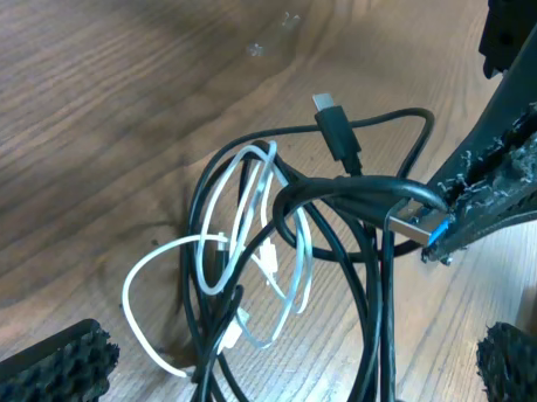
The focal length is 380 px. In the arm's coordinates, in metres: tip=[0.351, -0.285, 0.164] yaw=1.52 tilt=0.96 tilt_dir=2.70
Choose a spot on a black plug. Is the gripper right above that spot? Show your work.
Black plug: at (331, 117)
Spot straight below the gripper: (167, 360)
Offset right in the picture ≈ 0.019 m
Offset up in the picture ≈ 0.082 m
Picture right, in the arm's axes = (cos(yaw), sin(yaw)) = (cos(1.52), sin(1.52)) = (0.051, 0.999)
Picture up, in the arm's axes = (-sin(yaw), cos(yaw)) = (-0.999, 0.051)
Move = offset right × picture right + offset up × picture up = 0.019 × (0.051, 0.999) + 0.082 × (-0.999, 0.051) = (-0.081, 0.023) m
Target = tip + move = (0.351, -0.285) + (-0.081, 0.023) = (0.270, -0.262) m
Distance to move = √((-0.081)² + 0.023²) = 0.084 m
Lined up (within 0.02 m)? 0.084 ≥ 0.02, so no
